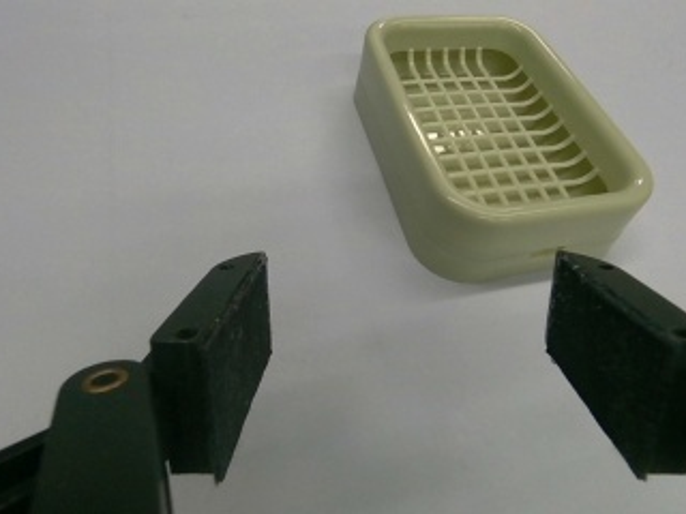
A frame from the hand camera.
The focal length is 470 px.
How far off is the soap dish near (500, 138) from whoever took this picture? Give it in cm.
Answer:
About 18.9cm
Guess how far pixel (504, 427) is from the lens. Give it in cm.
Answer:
About 13.7cm
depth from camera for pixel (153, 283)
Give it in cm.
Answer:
About 15.5cm
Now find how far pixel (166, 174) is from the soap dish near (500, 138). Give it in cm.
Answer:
About 13.5cm
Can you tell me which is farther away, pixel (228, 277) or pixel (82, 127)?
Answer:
Pixel (82, 127)
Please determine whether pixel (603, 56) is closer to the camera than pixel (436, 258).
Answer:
No
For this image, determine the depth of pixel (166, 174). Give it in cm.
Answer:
About 18.3cm
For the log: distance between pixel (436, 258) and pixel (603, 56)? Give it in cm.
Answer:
About 19.7cm
